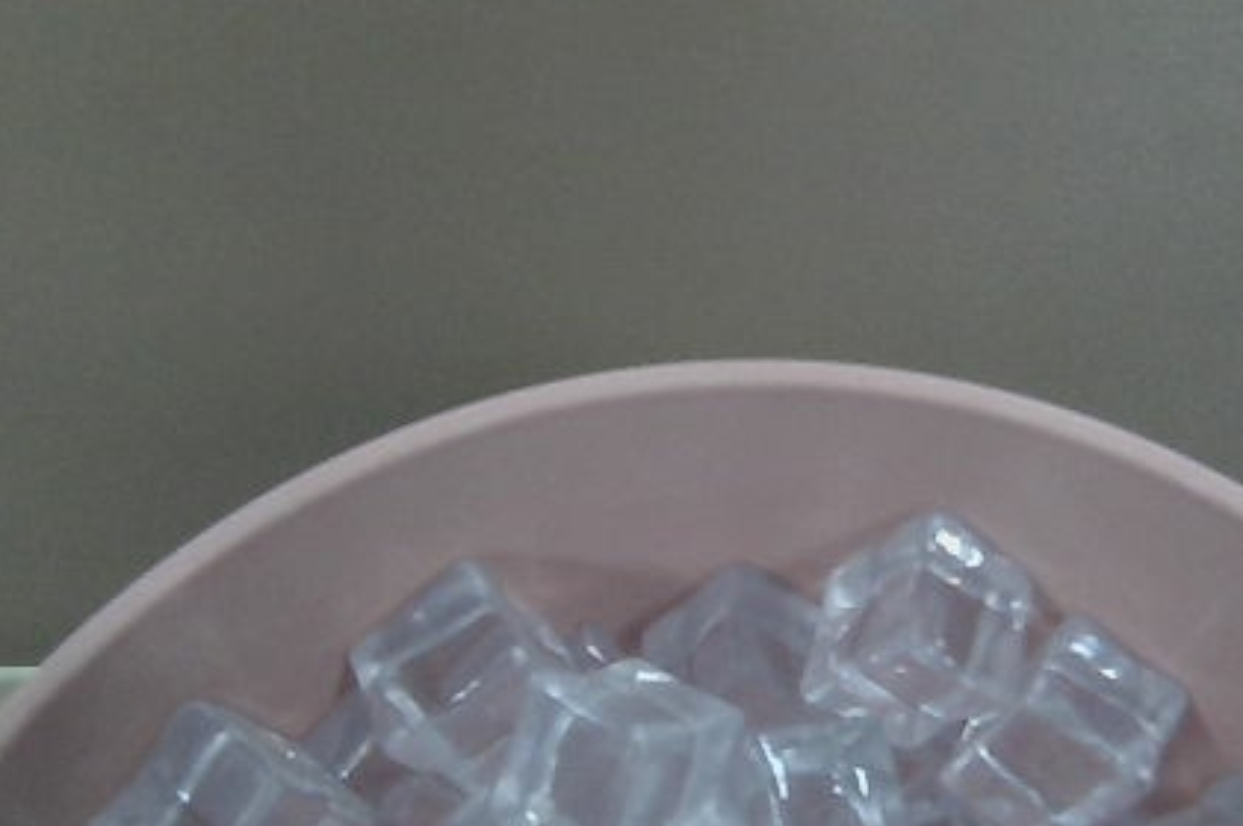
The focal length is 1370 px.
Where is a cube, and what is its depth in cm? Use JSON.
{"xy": [931, 612], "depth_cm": 18.4}
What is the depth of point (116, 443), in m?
0.26
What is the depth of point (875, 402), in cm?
16.1
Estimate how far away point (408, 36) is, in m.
0.29
